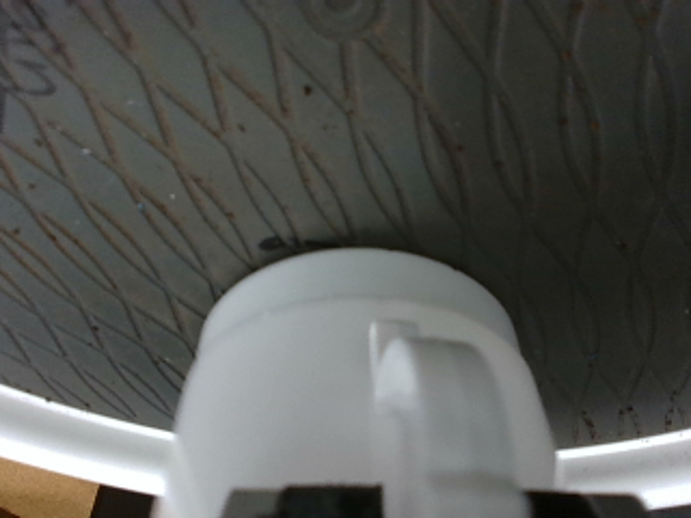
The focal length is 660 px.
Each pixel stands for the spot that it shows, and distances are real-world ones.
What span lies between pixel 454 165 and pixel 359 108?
0.057 ft

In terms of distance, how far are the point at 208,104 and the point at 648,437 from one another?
4.84 inches

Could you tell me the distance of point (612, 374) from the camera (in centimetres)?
13.7

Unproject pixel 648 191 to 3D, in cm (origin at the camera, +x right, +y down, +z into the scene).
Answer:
(4.4, -1.0, 10.1)

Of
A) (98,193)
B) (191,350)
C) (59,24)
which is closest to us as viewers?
(59,24)

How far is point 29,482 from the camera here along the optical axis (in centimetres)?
69.9

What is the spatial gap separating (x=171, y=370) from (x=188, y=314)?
0.023 meters

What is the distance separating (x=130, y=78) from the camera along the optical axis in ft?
0.306

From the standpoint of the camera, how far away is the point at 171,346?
144 millimetres

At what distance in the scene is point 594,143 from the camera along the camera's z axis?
9.5 centimetres

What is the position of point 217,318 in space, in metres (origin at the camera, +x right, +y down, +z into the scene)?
(-0.027, 0.012, 0.127)

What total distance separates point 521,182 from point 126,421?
119 mm

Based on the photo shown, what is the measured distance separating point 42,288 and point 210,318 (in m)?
0.034

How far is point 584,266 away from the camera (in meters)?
0.114

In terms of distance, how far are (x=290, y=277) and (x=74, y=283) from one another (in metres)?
0.045

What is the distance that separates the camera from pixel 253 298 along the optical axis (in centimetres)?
12.0

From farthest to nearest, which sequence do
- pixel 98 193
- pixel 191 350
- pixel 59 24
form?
pixel 191 350, pixel 98 193, pixel 59 24

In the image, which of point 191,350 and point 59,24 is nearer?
point 59,24

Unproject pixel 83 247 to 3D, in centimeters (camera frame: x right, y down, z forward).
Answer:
(-5.0, -0.2, 12.1)

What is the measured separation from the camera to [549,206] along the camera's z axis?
10.5cm

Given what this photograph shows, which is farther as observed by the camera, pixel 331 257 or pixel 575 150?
pixel 331 257

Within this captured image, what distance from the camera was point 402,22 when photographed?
0.084 meters

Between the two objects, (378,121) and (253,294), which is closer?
(378,121)
